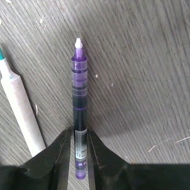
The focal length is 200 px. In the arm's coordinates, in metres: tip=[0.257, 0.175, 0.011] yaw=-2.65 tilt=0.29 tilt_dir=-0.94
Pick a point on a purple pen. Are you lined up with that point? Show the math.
Purple pen: at (80, 99)
Where the gripper would land: (78, 134)
Offset right in the image ≈ 0.002 m
Offset up in the image ≈ 0.036 m
Image right, in the arm's axes = (cos(yaw), sin(yaw)) = (cos(-2.65), sin(-2.65)) = (-0.882, -0.472)
Image up, in the arm's axes = (-sin(yaw), cos(yaw)) = (0.472, -0.882)
Move = offset right × image right + offset up × image up = 0.002 × (-0.882, -0.472) + 0.036 × (0.472, -0.882) = (0.015, -0.033) m
New position = tip + move = (0.257, 0.175) + (0.015, -0.033) = (0.272, 0.142) m
Length of the move = √(0.015² + (-0.033)²) = 0.036 m
Lined up (within 0.02 m)? 0.036 ≥ 0.02, so no
